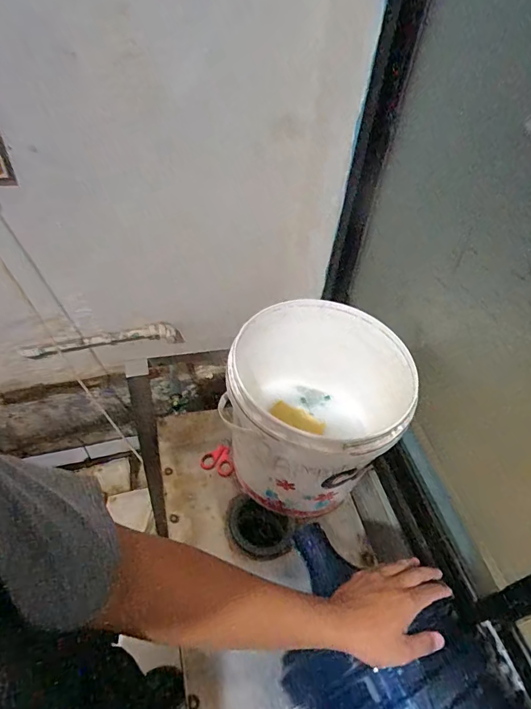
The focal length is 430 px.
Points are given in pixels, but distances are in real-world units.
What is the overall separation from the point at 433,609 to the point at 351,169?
758 millimetres

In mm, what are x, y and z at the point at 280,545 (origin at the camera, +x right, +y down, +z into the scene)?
(28, 352, 784)

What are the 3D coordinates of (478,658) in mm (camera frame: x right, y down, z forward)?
(246, 351, 493)

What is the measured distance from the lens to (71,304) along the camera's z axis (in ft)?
3.599

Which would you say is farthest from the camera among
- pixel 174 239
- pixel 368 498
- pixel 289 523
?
pixel 174 239

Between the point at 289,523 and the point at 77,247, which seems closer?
the point at 289,523

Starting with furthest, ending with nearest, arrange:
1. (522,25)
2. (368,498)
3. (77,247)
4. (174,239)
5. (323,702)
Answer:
1. (174,239)
2. (77,247)
3. (368,498)
4. (522,25)
5. (323,702)

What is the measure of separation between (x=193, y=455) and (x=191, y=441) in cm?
3.0

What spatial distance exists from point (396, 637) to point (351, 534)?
1.073 ft

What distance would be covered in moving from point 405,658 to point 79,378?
1.100 metres

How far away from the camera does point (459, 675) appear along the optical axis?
466 mm

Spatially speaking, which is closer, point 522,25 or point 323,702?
point 323,702

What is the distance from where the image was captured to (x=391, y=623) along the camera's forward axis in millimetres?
466

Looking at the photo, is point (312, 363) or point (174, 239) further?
point (174, 239)

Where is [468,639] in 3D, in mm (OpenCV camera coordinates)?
(241, 339, 508)

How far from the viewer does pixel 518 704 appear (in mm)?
472

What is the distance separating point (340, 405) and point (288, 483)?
0.259 m

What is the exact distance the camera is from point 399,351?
30.31 inches

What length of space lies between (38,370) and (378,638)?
1099 mm

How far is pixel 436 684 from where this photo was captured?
45.8 centimetres

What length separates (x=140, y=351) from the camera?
1267mm

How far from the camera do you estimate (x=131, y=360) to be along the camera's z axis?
1284 mm

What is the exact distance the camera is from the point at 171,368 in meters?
1.342
